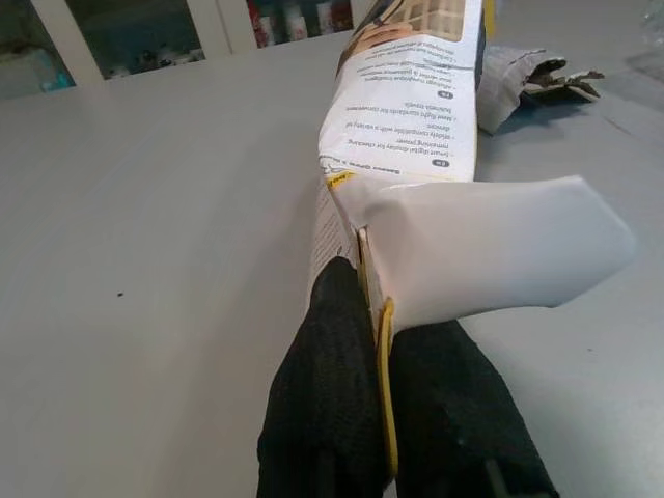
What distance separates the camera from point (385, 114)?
0.118 m

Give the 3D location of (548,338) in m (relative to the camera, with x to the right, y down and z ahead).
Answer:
(0.073, 0.030, 0.146)

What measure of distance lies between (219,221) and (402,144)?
160 mm

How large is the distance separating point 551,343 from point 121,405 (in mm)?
158

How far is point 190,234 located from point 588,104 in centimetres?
27.5

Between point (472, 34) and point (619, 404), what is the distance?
0.127 m

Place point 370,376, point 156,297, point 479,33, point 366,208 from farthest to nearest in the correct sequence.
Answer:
1. point 156,297
2. point 479,33
3. point 366,208
4. point 370,376

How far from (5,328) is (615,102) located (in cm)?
38.6

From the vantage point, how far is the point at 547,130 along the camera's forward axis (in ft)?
0.882

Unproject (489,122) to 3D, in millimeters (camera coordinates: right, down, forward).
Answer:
(96, -81, 265)

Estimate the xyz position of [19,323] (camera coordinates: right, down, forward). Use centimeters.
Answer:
(-16.0, 3.6, 21.2)

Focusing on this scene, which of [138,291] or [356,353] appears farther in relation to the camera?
[138,291]

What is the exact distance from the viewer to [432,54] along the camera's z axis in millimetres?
138

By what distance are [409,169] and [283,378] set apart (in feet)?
0.209

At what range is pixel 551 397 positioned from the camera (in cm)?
12.9

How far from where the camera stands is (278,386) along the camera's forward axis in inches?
2.55

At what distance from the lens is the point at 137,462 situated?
0.138 metres

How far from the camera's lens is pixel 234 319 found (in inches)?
7.21

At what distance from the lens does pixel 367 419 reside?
58 millimetres

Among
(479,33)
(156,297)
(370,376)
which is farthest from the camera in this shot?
(156,297)

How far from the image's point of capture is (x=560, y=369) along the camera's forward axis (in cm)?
13.6

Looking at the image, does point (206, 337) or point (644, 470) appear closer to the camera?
point (644, 470)
